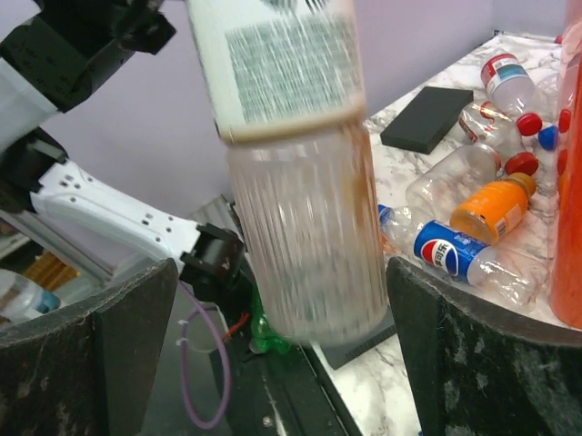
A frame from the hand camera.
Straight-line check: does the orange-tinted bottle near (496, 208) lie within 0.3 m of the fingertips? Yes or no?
No
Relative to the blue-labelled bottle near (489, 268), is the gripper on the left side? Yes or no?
Yes
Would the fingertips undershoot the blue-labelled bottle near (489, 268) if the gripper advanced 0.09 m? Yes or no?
Yes
